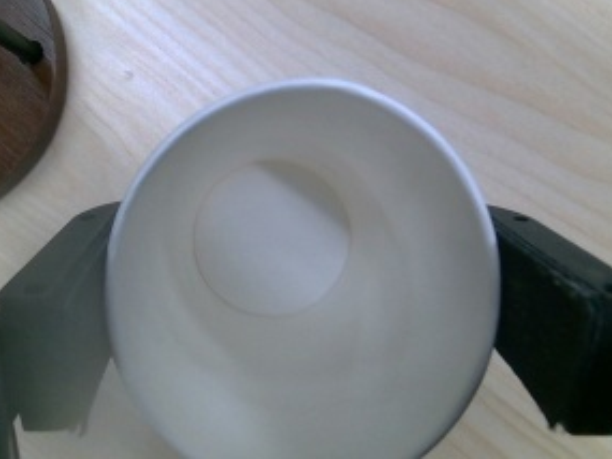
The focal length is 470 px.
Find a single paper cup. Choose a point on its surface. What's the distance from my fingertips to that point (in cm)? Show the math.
Where the fingertips would meet: pixel (291, 228), depth ≈ 11.2 cm
Single paper cup: pixel (306, 288), depth ≈ 15.0 cm
Ahead = object depth - fingertip depth = 15.0 - 11.2 = 3.8 cm
Right of the fingertips ≈ 0.8 cm
Down from the fingertips ≈ 2.2 cm
Total distance = √(ahead² + right² + down²) = √(3.8² + 0.8² + 2.2²) = 4.5 cm
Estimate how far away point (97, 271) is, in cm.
7.8
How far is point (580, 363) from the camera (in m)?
0.065
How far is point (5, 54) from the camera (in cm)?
15.4
